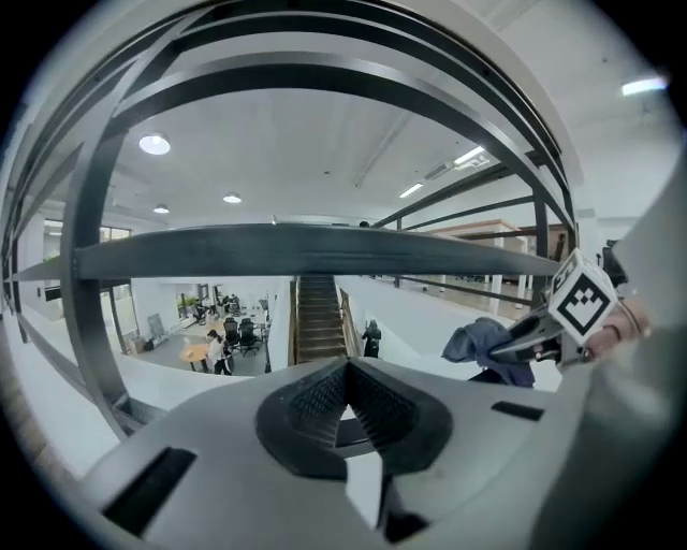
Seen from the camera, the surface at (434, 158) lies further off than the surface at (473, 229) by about 2.58 m.
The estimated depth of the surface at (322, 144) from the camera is 3.70 m.
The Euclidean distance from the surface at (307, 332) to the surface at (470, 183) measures 4.27 m.
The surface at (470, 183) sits 0.85 m from the camera.
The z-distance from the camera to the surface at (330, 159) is 4.42 m.
